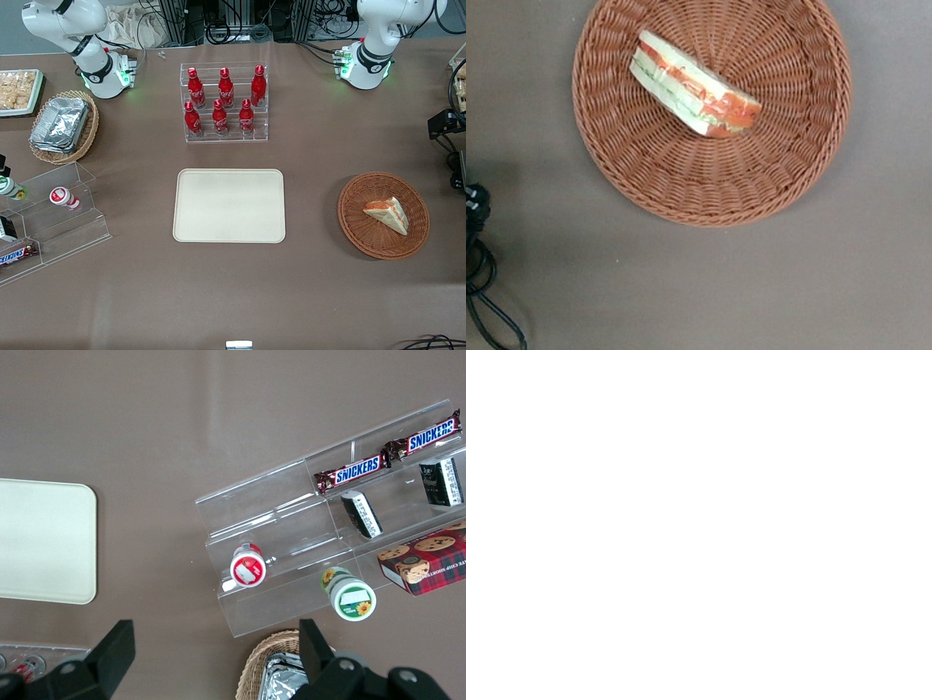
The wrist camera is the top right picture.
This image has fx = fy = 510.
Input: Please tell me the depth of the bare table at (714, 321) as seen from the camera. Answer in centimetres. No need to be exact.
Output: approx. 64 cm
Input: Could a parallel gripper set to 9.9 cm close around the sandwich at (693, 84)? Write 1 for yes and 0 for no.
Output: 1
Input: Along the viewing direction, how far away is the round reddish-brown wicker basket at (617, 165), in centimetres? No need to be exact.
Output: approx. 56 cm
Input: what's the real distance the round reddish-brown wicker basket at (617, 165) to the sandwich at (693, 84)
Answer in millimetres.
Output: approx. 126 mm
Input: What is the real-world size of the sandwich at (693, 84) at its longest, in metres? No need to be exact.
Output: approx. 0.14 m
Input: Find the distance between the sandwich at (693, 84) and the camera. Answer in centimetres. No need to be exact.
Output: approx. 53 cm
